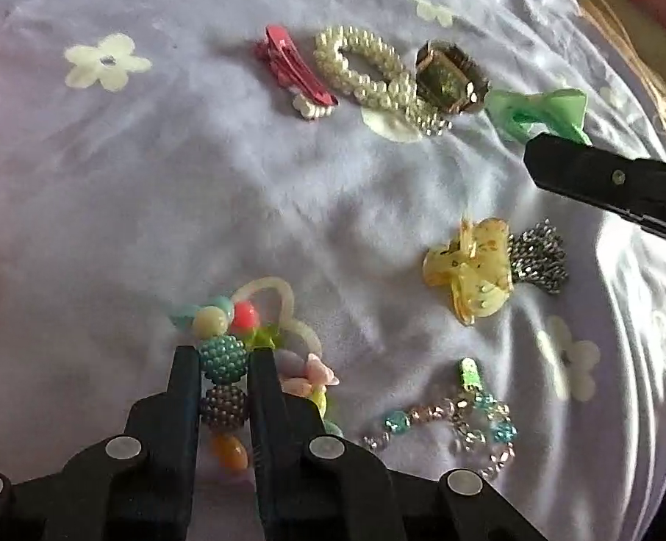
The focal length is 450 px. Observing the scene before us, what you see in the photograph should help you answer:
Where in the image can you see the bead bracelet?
(224, 373)

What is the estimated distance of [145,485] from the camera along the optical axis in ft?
0.231

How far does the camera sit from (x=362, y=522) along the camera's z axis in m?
0.065

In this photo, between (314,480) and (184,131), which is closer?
(314,480)

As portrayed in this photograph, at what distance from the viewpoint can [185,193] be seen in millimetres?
166

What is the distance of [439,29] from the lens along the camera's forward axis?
29.3 cm

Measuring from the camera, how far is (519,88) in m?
0.302

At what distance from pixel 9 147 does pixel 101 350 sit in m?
0.099

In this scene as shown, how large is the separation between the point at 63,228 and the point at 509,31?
41.0cm

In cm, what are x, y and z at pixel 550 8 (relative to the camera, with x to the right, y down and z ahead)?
(37.7, -39.6, 57.9)

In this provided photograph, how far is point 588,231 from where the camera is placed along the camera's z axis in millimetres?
229

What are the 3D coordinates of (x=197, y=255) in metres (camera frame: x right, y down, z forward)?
(-0.048, -0.005, 0.156)

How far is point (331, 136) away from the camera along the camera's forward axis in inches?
8.24

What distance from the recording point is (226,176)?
0.578 feet

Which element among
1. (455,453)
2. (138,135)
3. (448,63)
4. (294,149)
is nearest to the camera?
(455,453)

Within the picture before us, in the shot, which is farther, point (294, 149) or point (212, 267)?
point (294, 149)

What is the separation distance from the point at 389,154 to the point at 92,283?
14.9cm

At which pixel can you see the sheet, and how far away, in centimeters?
(95,204), 15.0 centimeters

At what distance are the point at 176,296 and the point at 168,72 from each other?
0.381 ft
